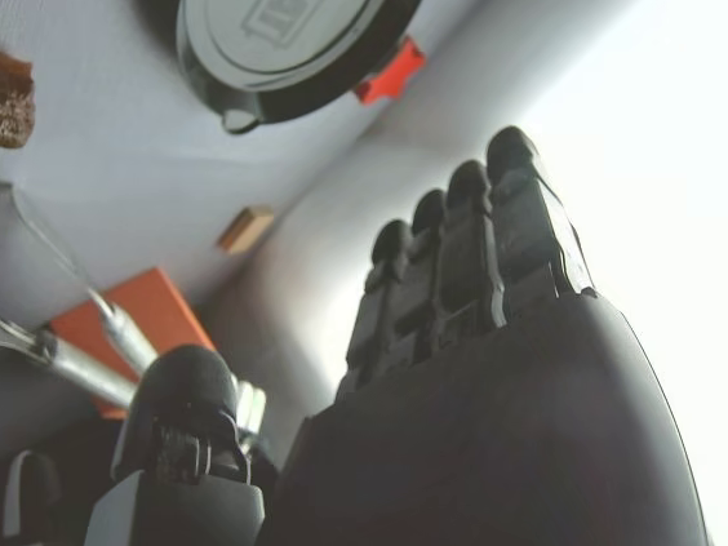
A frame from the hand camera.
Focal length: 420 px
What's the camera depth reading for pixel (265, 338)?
588 mm
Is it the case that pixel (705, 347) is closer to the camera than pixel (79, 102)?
no
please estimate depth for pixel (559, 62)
375 mm
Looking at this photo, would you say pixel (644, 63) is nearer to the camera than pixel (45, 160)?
no
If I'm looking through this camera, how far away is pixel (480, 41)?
395 mm
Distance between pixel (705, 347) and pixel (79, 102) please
512 mm
